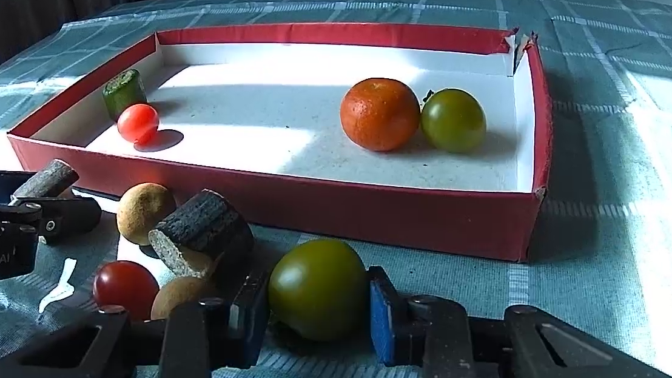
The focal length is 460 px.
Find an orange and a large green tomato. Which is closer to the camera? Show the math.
Orange: pixel (380, 110), depth ≈ 23.6 cm
Large green tomato: pixel (319, 283), depth ≈ 12.8 cm
Comparison: 12.8 < 23.6
Closer: large green tomato
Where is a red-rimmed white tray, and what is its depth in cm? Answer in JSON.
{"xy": [248, 99], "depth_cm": 32.1}
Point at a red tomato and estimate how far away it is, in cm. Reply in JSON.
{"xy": [137, 124], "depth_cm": 27.6}
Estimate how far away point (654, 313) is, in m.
0.134
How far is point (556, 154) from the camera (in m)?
0.229
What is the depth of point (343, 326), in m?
0.130
